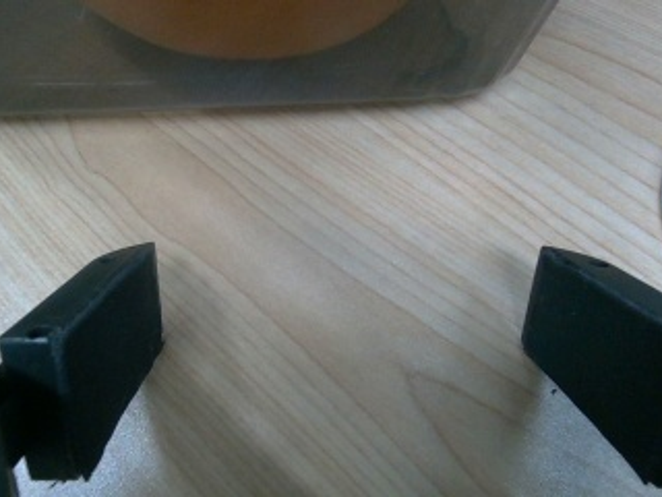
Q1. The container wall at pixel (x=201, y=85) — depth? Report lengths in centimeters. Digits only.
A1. 11.7

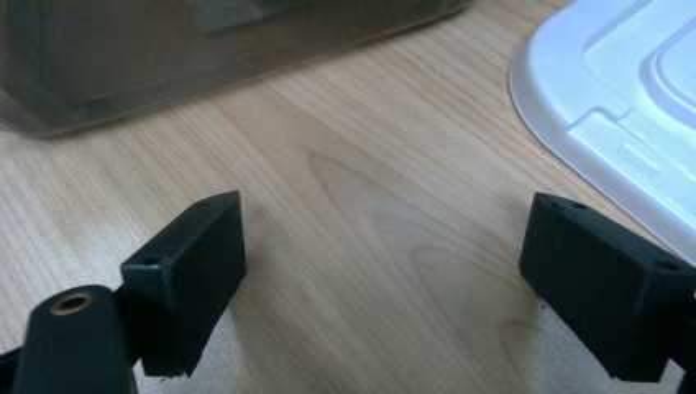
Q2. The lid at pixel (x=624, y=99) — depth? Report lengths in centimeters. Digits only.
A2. 11.4

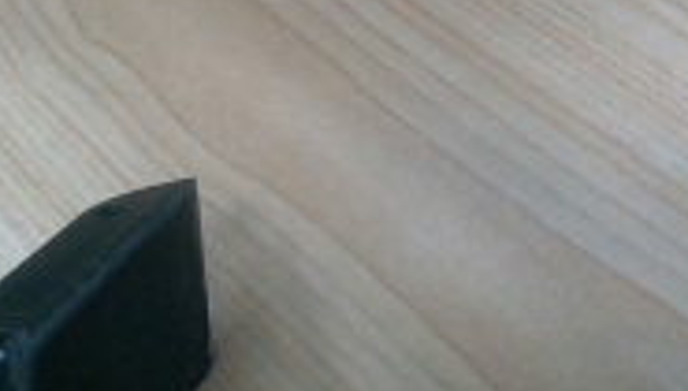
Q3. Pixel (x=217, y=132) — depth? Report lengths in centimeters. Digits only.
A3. 11.9

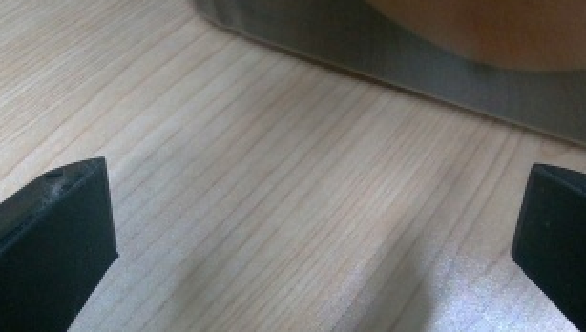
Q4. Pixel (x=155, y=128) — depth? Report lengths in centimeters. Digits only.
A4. 13.7

